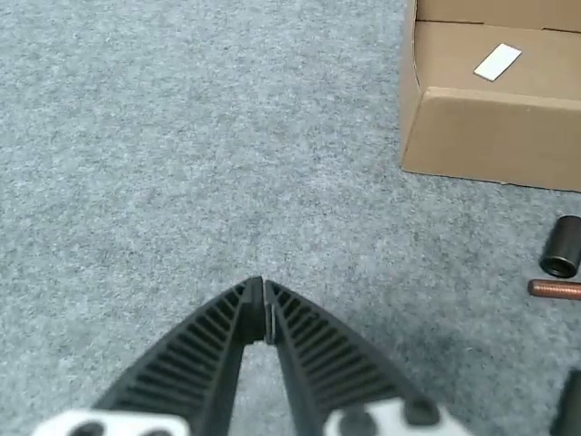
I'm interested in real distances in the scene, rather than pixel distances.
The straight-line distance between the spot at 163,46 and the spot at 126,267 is 21.3 cm.
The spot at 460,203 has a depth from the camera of 26.5 cm.
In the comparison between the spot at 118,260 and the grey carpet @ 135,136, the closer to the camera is the spot at 118,260.
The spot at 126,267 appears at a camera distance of 24.3 cm.
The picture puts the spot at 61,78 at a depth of 33.7 cm.
